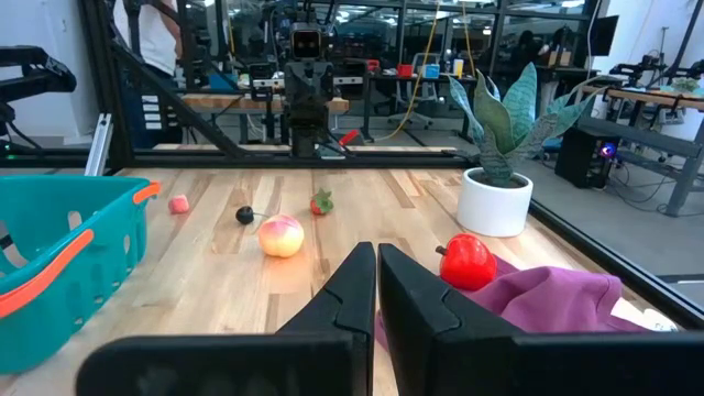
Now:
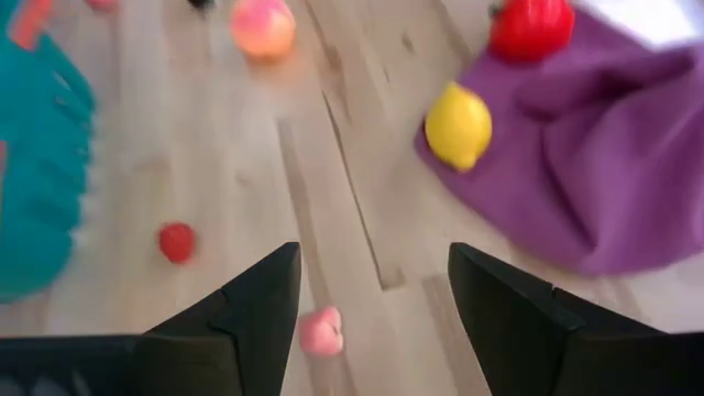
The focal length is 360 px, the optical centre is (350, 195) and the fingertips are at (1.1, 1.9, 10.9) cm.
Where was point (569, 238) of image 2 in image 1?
out of view
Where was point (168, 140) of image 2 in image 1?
[182, 292]
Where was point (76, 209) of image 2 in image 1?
[85, 321]
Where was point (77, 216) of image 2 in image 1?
[81, 326]
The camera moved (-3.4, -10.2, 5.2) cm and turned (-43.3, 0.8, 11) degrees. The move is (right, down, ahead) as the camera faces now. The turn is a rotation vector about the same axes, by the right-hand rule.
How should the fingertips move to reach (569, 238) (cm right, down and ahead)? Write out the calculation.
Match in image 1: out of view, so can't triangulate
Depth ≈ 22.6 cm
Right of the camera ≈ 13.9 cm
Down from the camera ≈ 2.7 cm
Offset = (right, down, depth) − fingertips = (13.9, 2.7, 22.6) − (1.1, 1.9, 10.9) = (12.8, 0.8, 11.7) cm
Between the fingers? no
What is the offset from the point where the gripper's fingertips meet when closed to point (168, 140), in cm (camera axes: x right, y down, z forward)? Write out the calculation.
Match in image 1: (182, 292)
Lens distortion: small
With the camera's turn undone = (182, 292) rotated by (43.3, -0.8, -11) degrees = (160, 40)
Shift in y = 40 − 140 = -100 px
Pixels from centre = 40 − 195 = -155 px
Depth = (focal length × move down − pixels from centre × move ahead) / shift = (360 × (-10.2) − (-155) × 5.2) / (-100) = (-3672 − (-806)) / (-100) = -2866 / (-100) = 28.7 cm
Right of the camera = (x − centre x) × depth / focal length = (168 − 350) × 28.7 / 360 = -14.5 cm
Down from the camera = (y − centre y) × depth / focal length = (140 − 195) × 28.7 / 360 = -4.4 cm
Offset = (right, down, depth) − fingertips = (-14.5, -4.4, 28.7) − (1.1, 1.9, 10.9) = (-15.6, -6.3, 17.8) cm
Between the fingers? no
